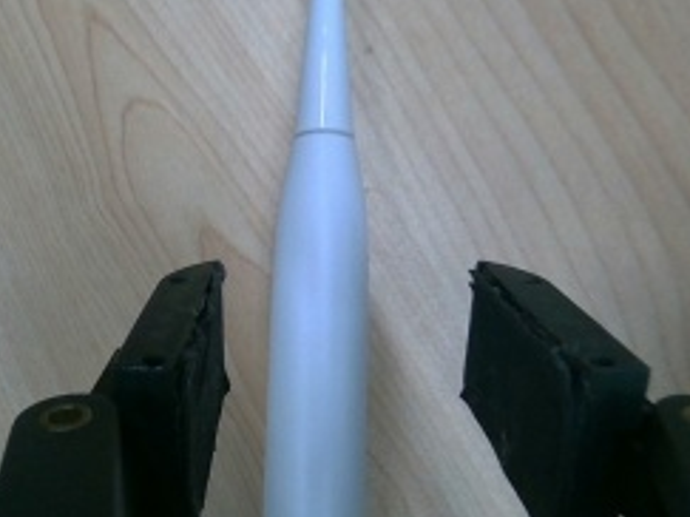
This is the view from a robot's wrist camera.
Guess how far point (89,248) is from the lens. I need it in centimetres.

Approximately 16.6 centimetres.

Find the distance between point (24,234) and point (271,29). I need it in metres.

Approximately 0.090 metres.

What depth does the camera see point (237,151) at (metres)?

Approximately 0.171 metres.

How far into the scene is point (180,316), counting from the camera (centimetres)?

Approximately 8.3 centimetres.

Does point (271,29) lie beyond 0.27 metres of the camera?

No.

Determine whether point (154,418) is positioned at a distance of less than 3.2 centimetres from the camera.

No.

